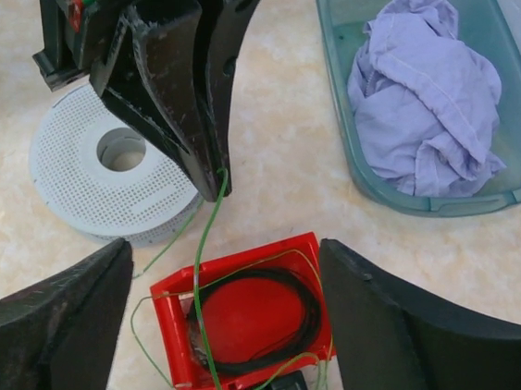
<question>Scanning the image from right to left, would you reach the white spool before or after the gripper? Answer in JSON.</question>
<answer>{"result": "after"}</answer>
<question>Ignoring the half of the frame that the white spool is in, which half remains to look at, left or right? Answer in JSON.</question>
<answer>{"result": "right"}</answer>
